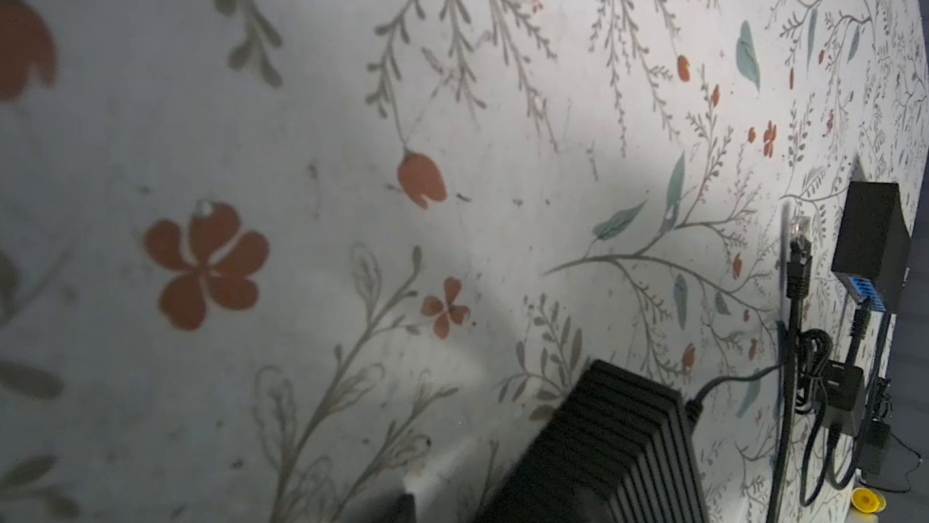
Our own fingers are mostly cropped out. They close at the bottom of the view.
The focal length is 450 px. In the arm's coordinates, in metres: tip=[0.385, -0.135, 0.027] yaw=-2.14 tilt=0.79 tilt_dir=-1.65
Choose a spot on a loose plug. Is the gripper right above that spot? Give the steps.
Loose plug: at (797, 270)
Going straight down, the gripper lands at: (446, 489)
Error right in the image ~ 0.240 m
Error up in the image ~ 0.025 m
Image right, in the arm's axes = (cos(yaw), sin(yaw)) = (cos(-2.14), sin(-2.14)) = (-0.539, -0.842)
Image up, in the arm's axes = (-sin(yaw), cos(yaw)) = (0.842, -0.539)
Move = error right * image right + error up * image up = 0.240 * (-0.539, -0.842) + 0.025 * (0.842, -0.539) = (-0.108, -0.216) m
Target = tip + move = (0.385, -0.135) + (-0.108, -0.216) = (0.277, -0.351) m
Length of the move = sqrt((-0.108)**2 + (-0.216)**2) = 0.241 m
Lined up (within 0.02 m)? 0.241 >= 0.02, so no
